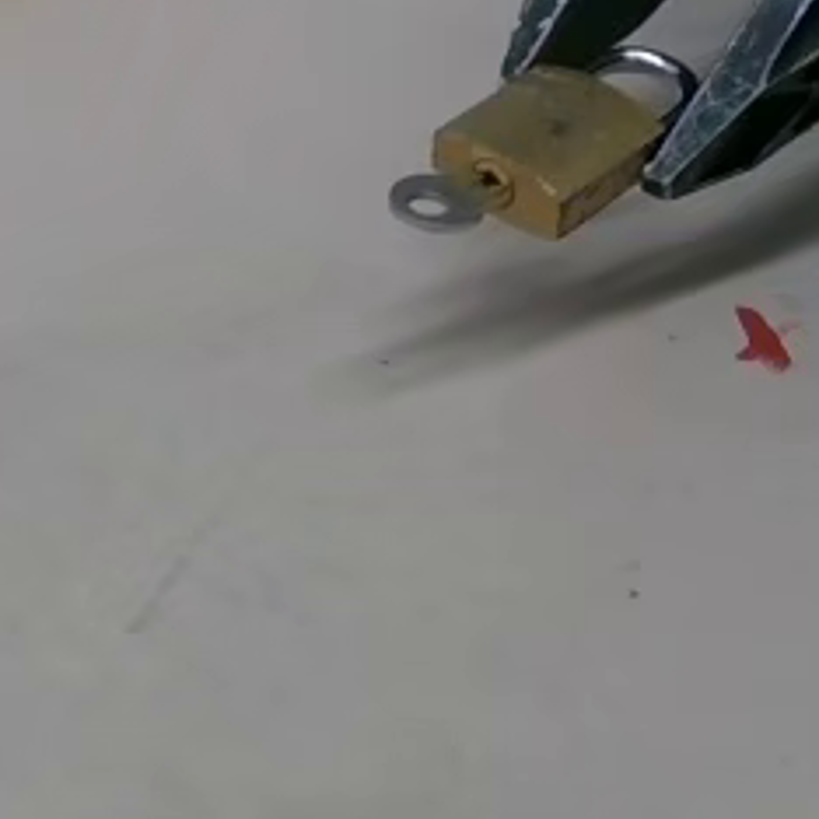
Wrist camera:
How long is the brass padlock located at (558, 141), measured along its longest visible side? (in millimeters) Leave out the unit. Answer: 42
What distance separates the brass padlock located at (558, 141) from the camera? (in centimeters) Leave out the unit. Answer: 18.3
